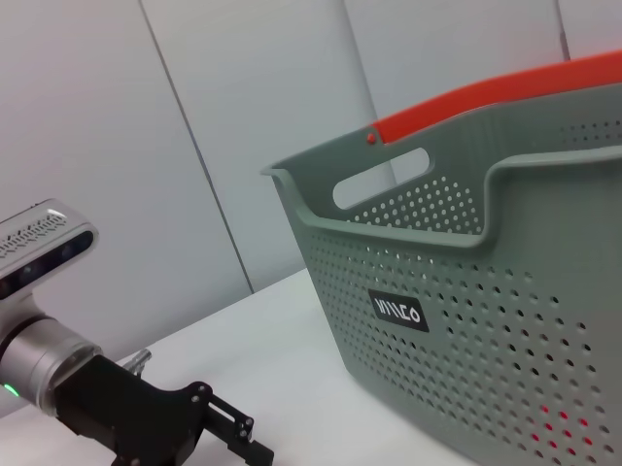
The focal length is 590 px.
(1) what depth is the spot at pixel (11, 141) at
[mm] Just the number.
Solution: 713
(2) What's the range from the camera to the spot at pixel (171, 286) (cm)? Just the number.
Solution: 82.1
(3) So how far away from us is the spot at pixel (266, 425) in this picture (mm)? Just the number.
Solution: 492
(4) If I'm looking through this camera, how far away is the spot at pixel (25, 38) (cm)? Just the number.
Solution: 70.7
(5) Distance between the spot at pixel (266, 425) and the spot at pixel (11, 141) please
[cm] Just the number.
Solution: 47.7
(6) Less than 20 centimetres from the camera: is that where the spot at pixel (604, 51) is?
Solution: No
